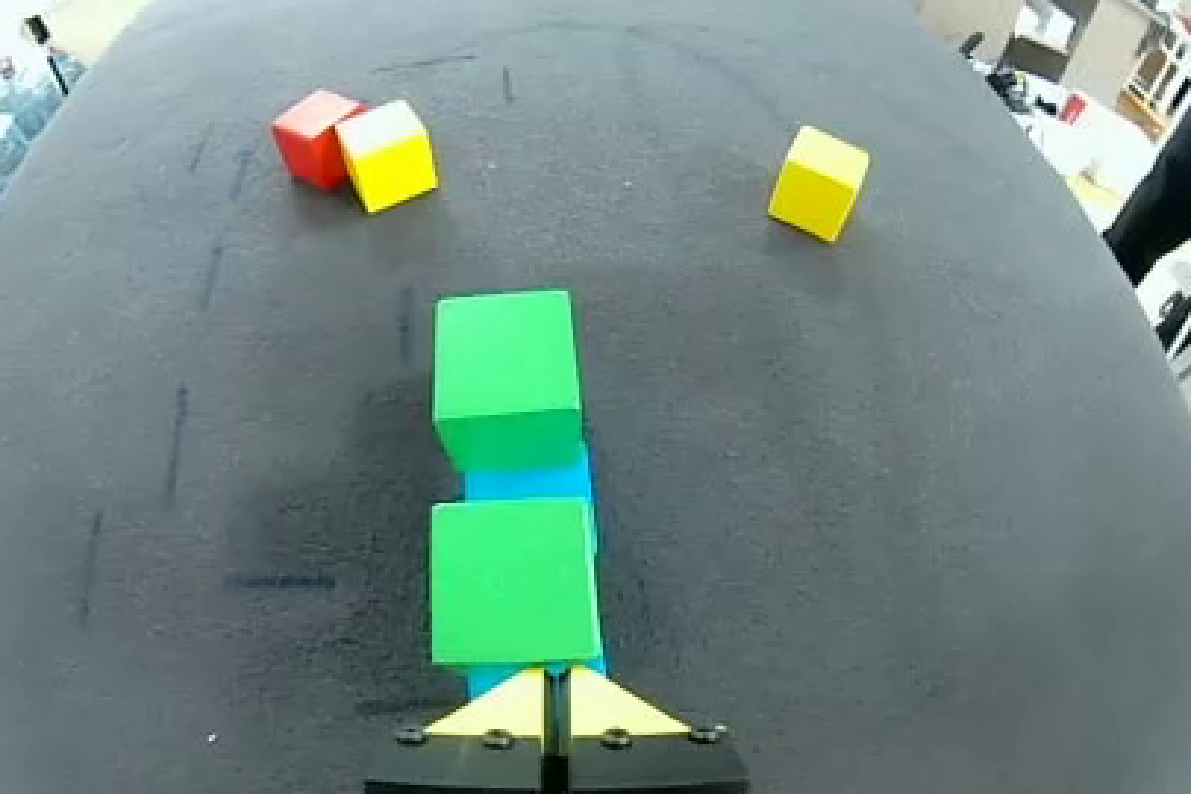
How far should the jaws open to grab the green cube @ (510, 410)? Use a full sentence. The width of the green cube @ (510, 410) is 3.0 centimetres.
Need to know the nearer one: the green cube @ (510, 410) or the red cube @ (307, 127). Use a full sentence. Of the red cube @ (307, 127) and the green cube @ (510, 410), the one nearer the lens is the green cube.
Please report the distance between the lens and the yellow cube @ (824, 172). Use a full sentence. In this image, the depth of the yellow cube @ (824, 172) is roughly 20.4 centimetres.
